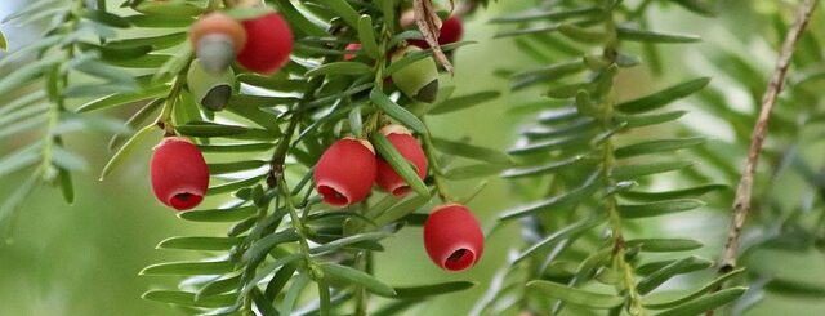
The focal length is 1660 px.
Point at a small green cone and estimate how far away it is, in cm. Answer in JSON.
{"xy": [417, 76], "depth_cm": 26.1}
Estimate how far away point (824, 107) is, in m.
0.397
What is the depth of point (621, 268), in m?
0.289
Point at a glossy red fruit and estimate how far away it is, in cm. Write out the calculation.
Position in the image: (179, 173)
Edges: (170, 137), (186, 209)
Apparent span = √((186 − 170)² + (209 − 137)²) = 74 px
Physical span ≈ 1.1 cm
Depth = focal length × physical span / apparent span = 1660 × 1.1 / 74 = 24.7 cm
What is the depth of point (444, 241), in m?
0.261
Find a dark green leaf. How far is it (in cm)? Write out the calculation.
Position in the image: (672, 192)
Edges: (621, 196), (726, 187)
Apparent span = √((726 − 621)² + (196 − 187)²) = 105 px
Physical span ≈ 2.0 cm
Depth = focal length × physical span / apparent span = 1660 × 2.0 / 105 = 31.6 cm
